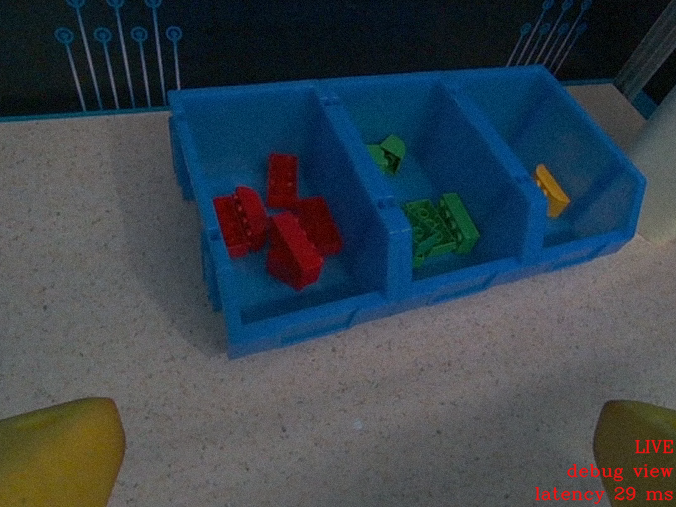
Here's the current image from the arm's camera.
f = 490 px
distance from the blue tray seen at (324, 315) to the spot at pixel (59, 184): 31.6 centimetres.
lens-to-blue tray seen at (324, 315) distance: 41.5 centimetres.
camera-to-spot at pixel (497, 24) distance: 69.2 centimetres.
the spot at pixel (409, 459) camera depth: 41.4 centimetres.
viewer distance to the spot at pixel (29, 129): 54.3 centimetres.
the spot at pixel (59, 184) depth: 50.8 centimetres.
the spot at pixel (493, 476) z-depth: 41.9 centimetres.
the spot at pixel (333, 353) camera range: 45.7 centimetres.
